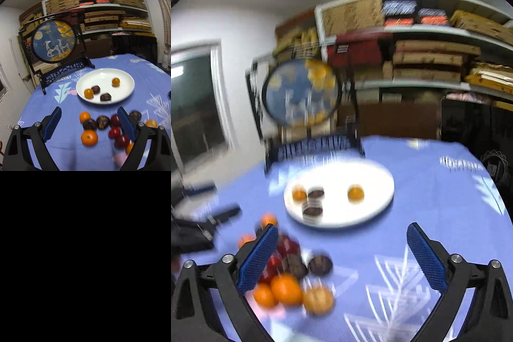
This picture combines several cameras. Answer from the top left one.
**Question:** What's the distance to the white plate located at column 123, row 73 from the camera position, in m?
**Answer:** I'd say 0.372 m.

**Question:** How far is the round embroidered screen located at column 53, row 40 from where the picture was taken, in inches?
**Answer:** I'd say 16.5 in.

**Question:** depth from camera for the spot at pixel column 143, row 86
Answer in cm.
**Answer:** 29.6 cm from the camera.

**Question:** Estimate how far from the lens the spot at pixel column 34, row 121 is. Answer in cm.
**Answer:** Roughly 27.3 cm.

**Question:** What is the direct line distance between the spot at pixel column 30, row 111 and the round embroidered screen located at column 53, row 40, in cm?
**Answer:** About 42.3 cm, straight-line.

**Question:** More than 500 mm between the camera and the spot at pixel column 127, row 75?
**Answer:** nope

